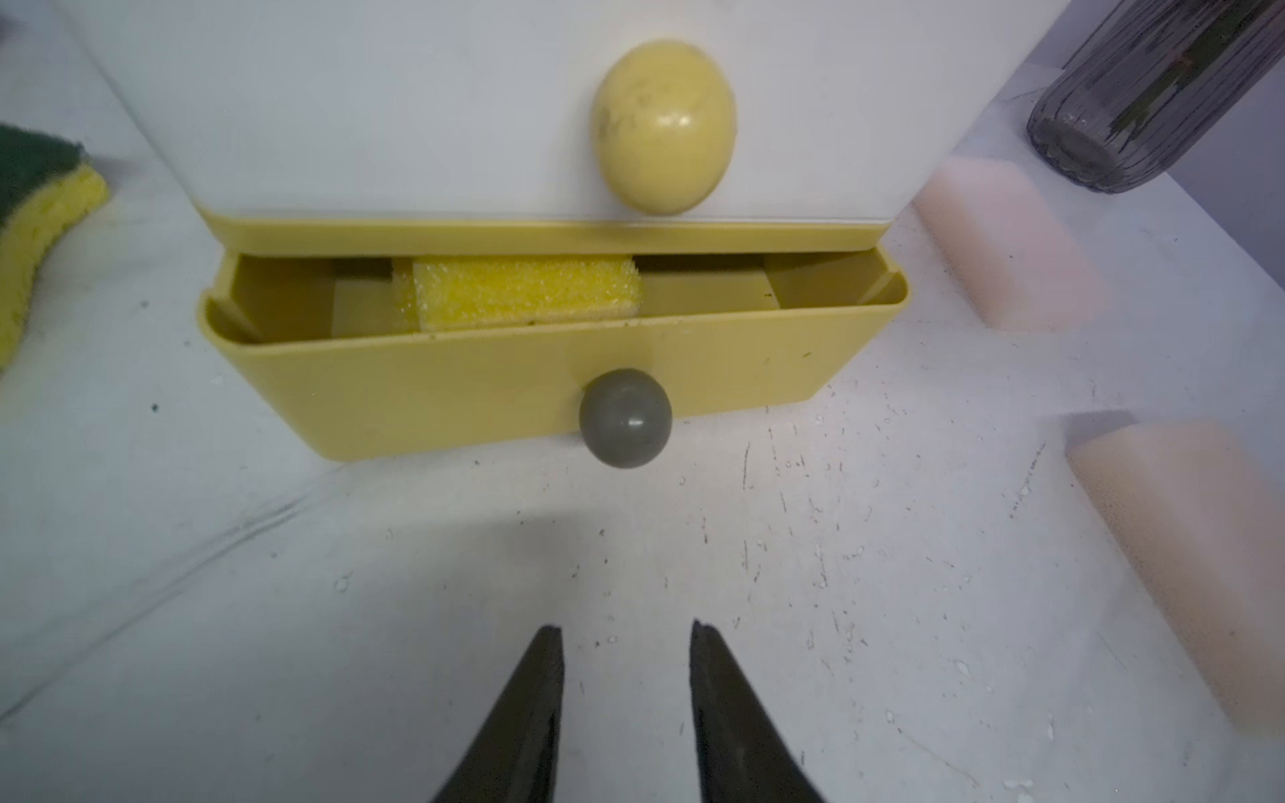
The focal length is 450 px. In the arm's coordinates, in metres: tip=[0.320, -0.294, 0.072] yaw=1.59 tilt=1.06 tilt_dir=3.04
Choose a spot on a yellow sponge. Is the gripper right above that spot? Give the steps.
Yellow sponge: at (448, 291)
Going straight down, the gripper lands at: (596, 670)
Offset right in the image: about -0.054 m
Offset up in the image: about 0.085 m
Image right, in the arm's axes = (cos(yaw), sin(yaw)) = (cos(1.59), sin(1.59)) = (-0.019, 1.000)
Image up, in the arm's axes = (-sin(yaw), cos(yaw)) = (-1.000, -0.019)
Move = offset right * image right + offset up * image up = -0.054 * (-0.019, 1.000) + 0.085 * (-1.000, -0.019) = (-0.084, -0.056) m
Goal = tip + move = (0.320, -0.294) + (-0.084, -0.056) = (0.236, -0.350) m
Distance to move = sqrt((-0.084)^2 + (-0.056)^2) = 0.101 m
Lined up (within 0.02 m)? 0.101 >= 0.02, so no
